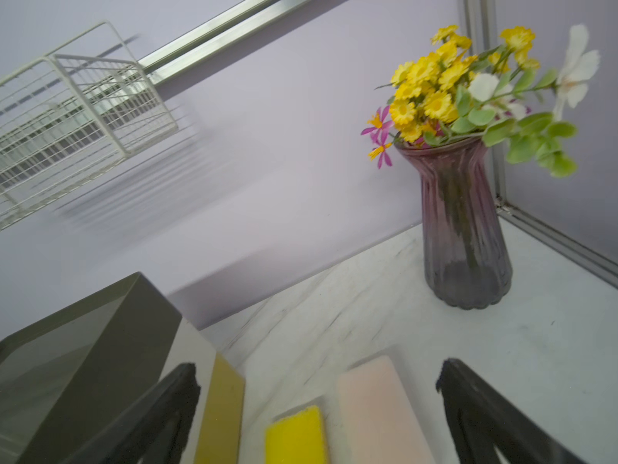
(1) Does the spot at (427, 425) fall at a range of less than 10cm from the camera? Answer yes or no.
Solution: no
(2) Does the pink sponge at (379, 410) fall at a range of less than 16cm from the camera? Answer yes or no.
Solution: no
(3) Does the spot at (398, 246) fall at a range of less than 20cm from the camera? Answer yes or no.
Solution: no
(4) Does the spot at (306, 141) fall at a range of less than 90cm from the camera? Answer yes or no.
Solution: yes
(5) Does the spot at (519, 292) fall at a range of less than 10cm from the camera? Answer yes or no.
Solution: no
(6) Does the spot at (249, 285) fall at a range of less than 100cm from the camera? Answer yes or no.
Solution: yes
